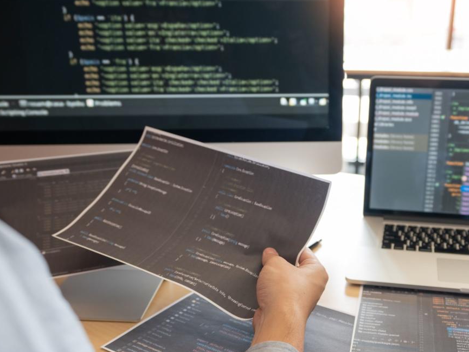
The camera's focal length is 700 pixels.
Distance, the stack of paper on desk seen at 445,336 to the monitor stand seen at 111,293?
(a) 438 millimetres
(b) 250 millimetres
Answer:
a
